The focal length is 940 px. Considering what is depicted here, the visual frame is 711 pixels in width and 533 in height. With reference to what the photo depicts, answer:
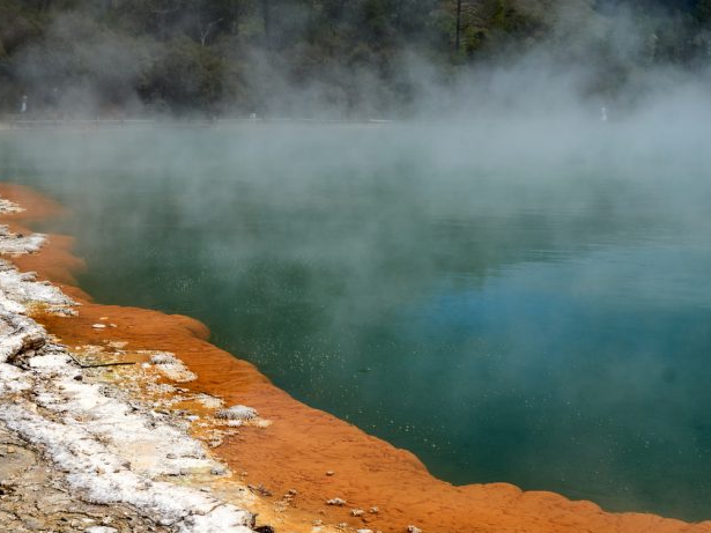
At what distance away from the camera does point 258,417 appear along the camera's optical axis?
5.64 m

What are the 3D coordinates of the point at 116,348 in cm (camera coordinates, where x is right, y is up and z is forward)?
(-175, -60, 679)

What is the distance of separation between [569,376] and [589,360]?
0.49 metres

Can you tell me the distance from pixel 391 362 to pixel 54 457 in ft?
10.8

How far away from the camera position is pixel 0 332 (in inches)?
258

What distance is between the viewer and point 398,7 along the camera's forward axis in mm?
51592

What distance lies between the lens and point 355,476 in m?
4.92

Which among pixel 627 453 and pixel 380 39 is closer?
pixel 627 453

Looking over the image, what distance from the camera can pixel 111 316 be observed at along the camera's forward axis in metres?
7.84

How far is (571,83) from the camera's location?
4919 centimetres

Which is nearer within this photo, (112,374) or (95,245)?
(112,374)

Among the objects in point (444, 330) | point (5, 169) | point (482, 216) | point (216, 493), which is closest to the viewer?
point (216, 493)

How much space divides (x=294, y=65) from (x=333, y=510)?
41030mm

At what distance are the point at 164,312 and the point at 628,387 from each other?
4200 millimetres

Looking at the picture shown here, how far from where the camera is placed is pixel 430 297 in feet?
31.2

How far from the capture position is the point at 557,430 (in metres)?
6.03

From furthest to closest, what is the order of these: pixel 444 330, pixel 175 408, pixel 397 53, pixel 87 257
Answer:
pixel 397 53 > pixel 87 257 > pixel 444 330 > pixel 175 408

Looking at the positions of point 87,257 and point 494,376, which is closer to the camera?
point 494,376

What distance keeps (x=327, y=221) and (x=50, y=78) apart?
80.1 feet

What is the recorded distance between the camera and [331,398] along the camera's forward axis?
652cm

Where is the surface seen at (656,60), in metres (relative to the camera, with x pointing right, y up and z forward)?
(16.16, 11.06, 50.72)

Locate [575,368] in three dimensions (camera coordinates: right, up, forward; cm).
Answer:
(170, -79, 727)

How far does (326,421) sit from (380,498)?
120 cm
